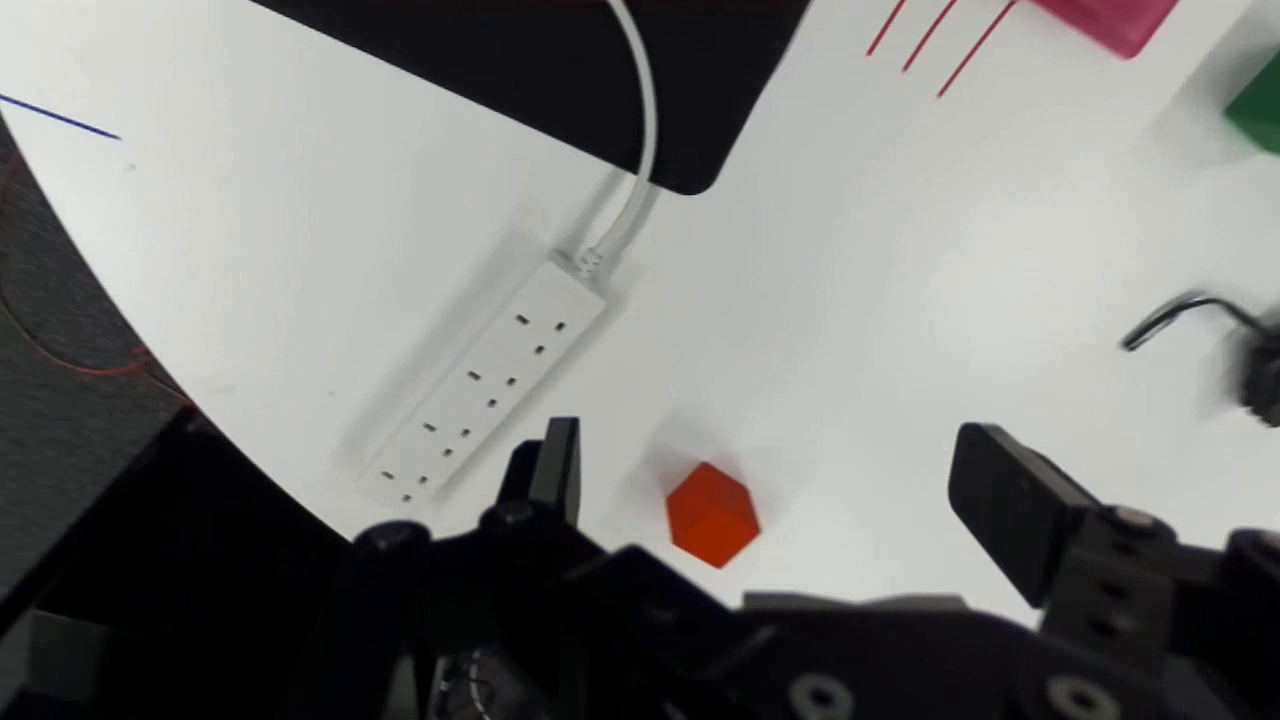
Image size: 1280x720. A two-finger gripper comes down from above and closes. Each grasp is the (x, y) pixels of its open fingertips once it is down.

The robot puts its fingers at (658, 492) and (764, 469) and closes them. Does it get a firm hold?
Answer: No

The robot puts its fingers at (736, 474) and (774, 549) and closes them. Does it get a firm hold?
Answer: No

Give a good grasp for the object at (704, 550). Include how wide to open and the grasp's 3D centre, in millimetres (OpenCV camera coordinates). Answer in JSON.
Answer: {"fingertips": [[659, 524], [763, 503]], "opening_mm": 83, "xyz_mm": [64, 122, 538]}

